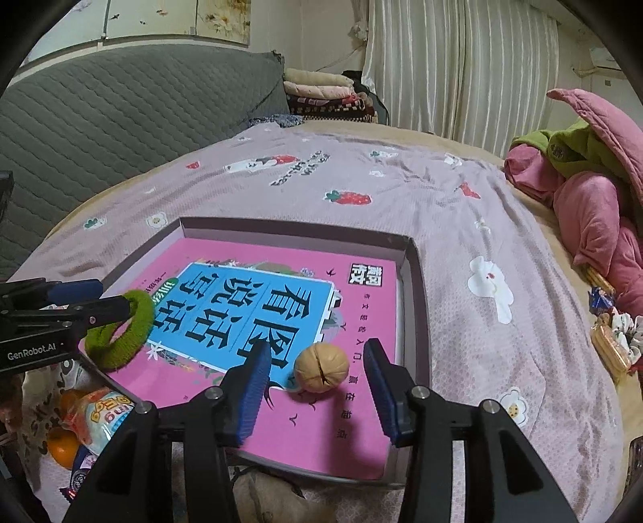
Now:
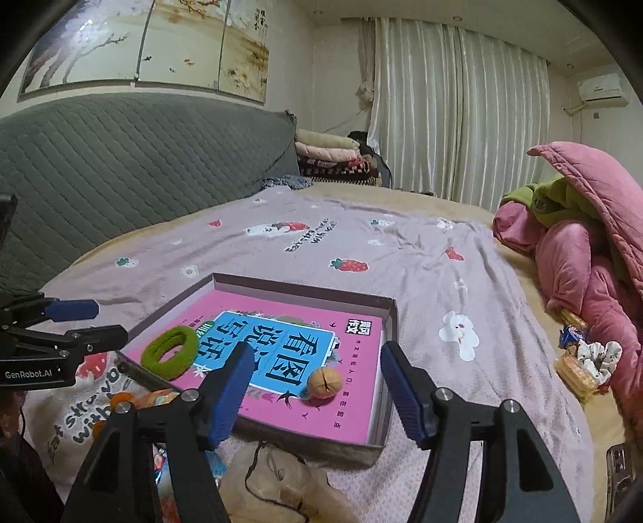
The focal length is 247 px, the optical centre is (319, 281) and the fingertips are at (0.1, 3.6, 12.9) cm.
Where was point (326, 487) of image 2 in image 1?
out of view
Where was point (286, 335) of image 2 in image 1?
[268, 290]
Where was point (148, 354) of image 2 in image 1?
[94, 334]
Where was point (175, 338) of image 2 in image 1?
[129, 307]
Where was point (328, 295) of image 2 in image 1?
[324, 232]
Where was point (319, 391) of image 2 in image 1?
[313, 385]
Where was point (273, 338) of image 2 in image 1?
[249, 295]
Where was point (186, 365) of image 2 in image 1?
[137, 344]
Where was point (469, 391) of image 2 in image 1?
[510, 366]
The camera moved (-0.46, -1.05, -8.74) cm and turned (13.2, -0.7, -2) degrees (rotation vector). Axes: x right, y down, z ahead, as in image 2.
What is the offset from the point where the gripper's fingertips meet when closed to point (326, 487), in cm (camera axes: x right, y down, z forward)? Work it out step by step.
Same point in image 1: out of view, so can't triangulate
Depth by eye ≈ 12.1 cm
Right of the camera ≈ 0.5 cm
Down from the camera ≈ 13.5 cm
Offset = (right, down, depth) − fingertips = (0.5, 13.5, 12.1) − (0.1, 3.6, 12.9) = (0.4, 9.9, -0.8) cm
Would closing now pinch that exact spot? no
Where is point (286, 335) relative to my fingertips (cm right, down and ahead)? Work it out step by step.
Same point in image 1: (268, 290)
Lens distortion: small
Without the rotation = (268, 290) rotated by (-13.2, 0.7, 2) degrees = (268, 347)
Shift in x = 268 − 286 = -18 px
Pixels from centre = 268 − 319 = -51 px
Depth = (focal length × move right − pixels from centre × move ahead) / shift = (247 × (-0.46) − (-51) × (-8.74)) / (-18) = (-113.62 − 445.74) / (-18) = -559.36 / (-18) = 31.1 cm
Right of the camera = (x − centre x) × depth / focal length = (286 − 319) × 31.1 / 247 = -4.2 cm
Down from the camera = (y − centre y) × depth / focal length = (335 − 281) × 31.1 / 247 = 6.8 cm
Offset = (right, down, depth) − fingertips = (-4.2, 6.8, 31.1) − (0.1, 3.6, 12.9) = (-4.3, 3.2, 18.2) cm
Would closing now pinch that exact spot? no
